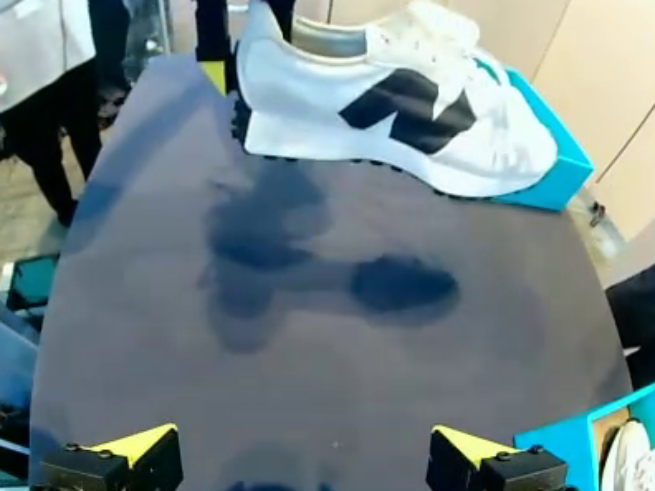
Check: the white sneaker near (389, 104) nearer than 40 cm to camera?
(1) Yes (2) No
1
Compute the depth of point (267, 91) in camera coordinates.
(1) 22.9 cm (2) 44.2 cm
1
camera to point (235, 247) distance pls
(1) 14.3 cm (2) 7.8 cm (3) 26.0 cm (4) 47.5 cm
4
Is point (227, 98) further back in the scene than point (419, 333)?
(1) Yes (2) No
1
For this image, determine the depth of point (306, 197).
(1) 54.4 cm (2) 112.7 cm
1
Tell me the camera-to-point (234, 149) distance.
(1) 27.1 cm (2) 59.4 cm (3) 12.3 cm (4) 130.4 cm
2
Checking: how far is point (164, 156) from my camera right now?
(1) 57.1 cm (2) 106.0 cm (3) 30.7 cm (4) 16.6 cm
1
